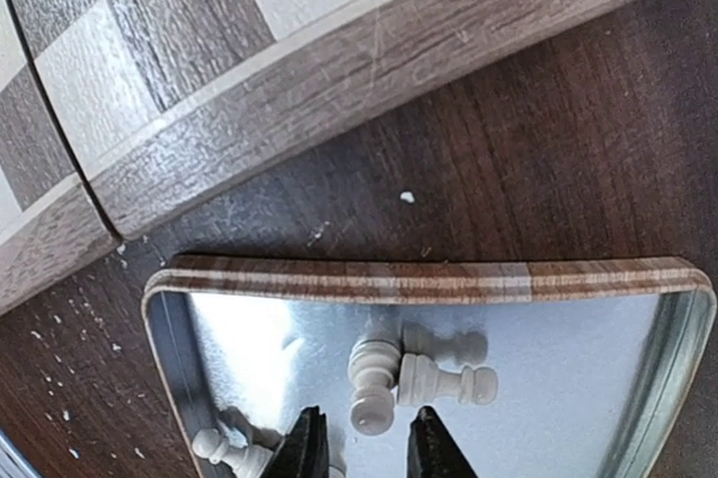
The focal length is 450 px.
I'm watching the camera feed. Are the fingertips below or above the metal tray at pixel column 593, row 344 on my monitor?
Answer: below
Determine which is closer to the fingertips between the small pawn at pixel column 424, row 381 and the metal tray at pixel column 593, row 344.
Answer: the small pawn
